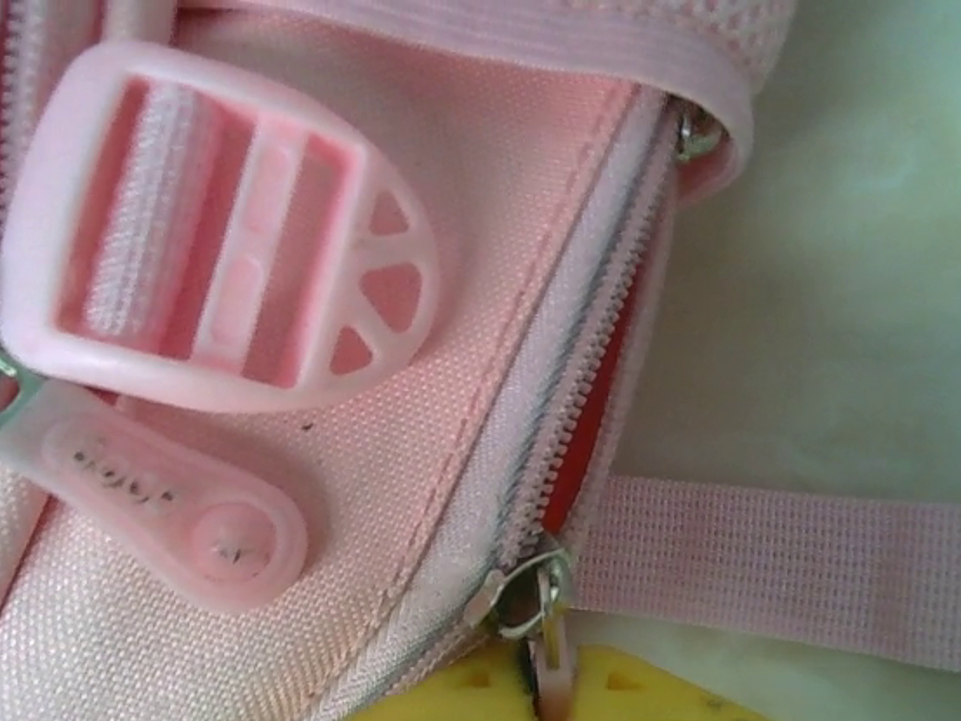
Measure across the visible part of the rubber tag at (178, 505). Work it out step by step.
True size ≈ 3.3 cm
Edge pixels: (31, 398), (289, 586)
Size in pixels = √((289 − 31)² + (586 − 398)²) = 319 px
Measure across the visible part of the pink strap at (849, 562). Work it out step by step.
True size ≈ 2.5 cm
Edge pixels: (843, 647), (854, 500)
Size in pixels = √((854 − 843)² + (647 − 500)²) = 147 px
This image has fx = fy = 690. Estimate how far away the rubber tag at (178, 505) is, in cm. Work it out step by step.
Depth = focal length × true size / size in pixels = 690 × 3.3 / 319 = 7.1 cm
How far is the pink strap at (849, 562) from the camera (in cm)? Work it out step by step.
Depth = focal length × true size / size in pixels = 690 × 2.5 / 147 = 11.7 cm
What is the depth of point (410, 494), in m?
0.081
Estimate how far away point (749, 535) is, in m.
0.122
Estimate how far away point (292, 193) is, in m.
0.068
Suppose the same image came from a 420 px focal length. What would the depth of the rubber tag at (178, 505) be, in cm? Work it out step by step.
Depth = focal length × true size / size in pixels = 420 × 3.3 / 319 = 4.3 cm
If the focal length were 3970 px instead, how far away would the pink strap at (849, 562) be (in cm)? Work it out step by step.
Depth = focal length × true size / size in pixels = 3970 × 2.5 / 147 = 67.5 cm
